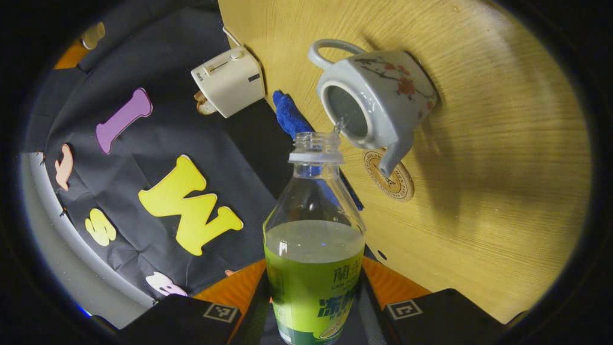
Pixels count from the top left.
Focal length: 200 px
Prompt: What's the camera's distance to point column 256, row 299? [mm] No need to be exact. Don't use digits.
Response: eighty millimetres

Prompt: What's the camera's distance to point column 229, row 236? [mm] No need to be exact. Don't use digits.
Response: five hundred eighty-five millimetres

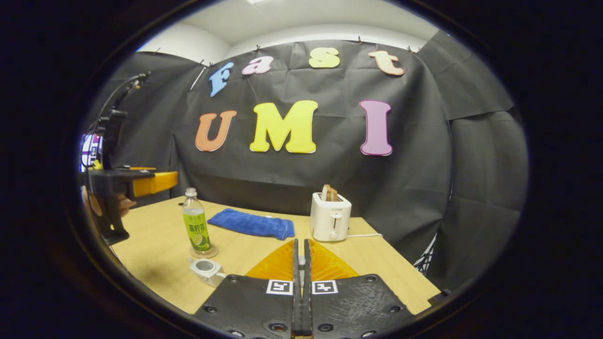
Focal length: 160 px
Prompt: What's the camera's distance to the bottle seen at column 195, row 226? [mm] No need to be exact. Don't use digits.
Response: three hundred thirteen millimetres

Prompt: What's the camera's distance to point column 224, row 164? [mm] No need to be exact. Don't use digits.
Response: seven hundred eighty-one millimetres

